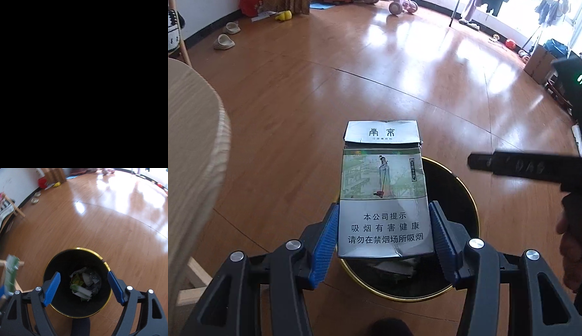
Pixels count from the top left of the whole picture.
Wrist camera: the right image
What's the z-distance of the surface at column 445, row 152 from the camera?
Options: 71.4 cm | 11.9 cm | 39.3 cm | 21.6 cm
71.4 cm

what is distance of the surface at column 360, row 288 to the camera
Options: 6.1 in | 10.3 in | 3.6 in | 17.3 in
17.3 in

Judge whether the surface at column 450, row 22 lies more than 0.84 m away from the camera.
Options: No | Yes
Yes

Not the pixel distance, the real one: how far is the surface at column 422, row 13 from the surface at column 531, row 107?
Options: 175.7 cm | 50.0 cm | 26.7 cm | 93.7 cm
175.7 cm

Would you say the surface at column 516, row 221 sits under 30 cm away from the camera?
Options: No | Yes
No

